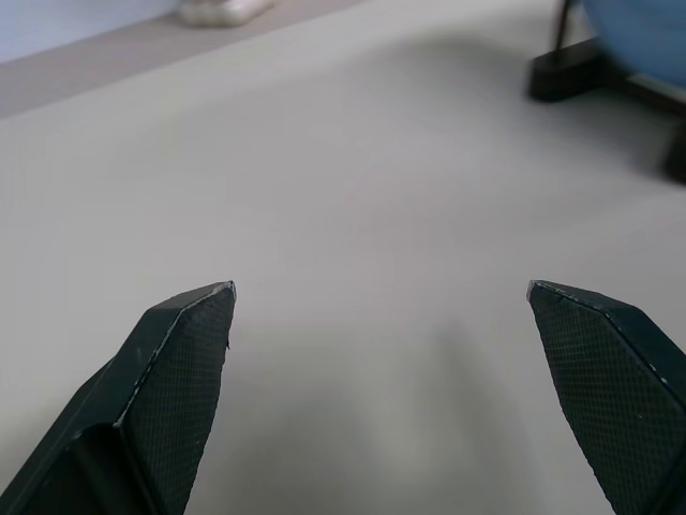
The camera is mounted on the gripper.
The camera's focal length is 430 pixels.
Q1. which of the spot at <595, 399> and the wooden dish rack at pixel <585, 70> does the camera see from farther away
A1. the wooden dish rack at pixel <585, 70>

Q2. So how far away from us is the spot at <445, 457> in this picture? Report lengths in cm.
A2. ~10.3 centimeters

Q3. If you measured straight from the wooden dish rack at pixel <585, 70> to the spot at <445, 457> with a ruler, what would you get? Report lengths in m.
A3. ~0.233 meters

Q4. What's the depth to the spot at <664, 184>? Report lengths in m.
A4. ~0.176 meters

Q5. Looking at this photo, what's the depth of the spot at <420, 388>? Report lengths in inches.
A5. ~4.7 inches

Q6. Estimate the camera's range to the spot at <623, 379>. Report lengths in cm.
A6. ~6.8 centimeters

